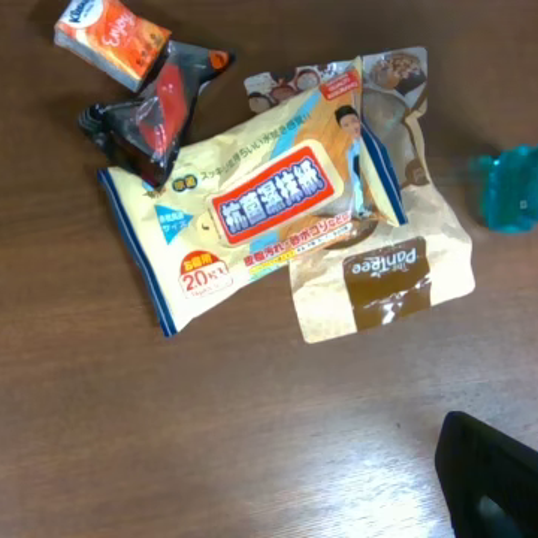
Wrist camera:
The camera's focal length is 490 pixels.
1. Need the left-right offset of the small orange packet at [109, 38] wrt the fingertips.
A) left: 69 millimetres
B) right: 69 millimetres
A
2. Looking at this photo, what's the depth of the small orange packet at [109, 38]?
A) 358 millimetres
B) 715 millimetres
A
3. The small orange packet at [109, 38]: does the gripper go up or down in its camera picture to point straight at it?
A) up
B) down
A
